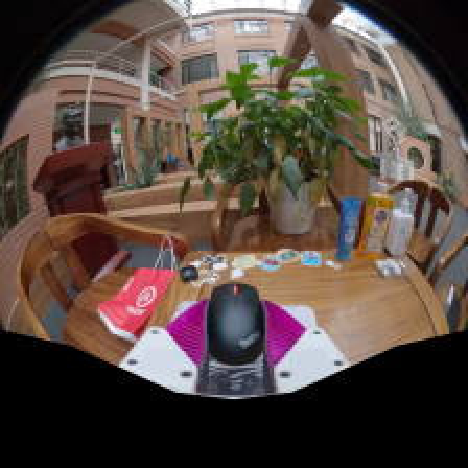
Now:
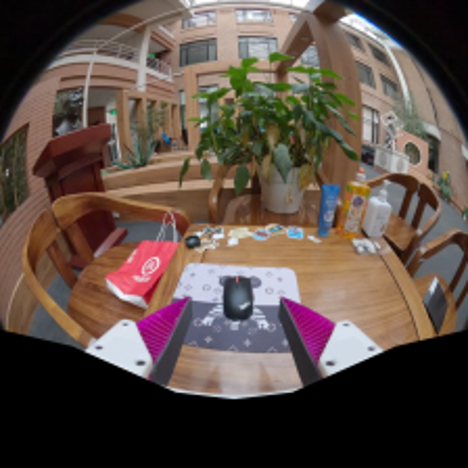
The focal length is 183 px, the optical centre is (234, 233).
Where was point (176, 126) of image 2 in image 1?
[182, 146]
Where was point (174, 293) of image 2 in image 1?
hidden
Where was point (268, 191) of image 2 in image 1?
[277, 209]
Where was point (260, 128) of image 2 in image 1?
[264, 140]
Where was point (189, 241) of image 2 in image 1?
[184, 273]
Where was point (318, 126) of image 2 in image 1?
[327, 134]
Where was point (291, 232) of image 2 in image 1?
[306, 259]
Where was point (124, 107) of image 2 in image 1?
[128, 126]
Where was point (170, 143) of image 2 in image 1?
[176, 163]
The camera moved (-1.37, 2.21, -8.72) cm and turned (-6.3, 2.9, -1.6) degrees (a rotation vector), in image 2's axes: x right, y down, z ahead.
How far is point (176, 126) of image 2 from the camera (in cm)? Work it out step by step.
In image 1: (182, 146)
Lens distortion: too large to triangulate
Depth by eye ≈ 562.3 cm
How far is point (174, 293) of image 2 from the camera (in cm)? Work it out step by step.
In image 1: hidden, so can't triangulate
Depth by eye ≈ 35.8 cm
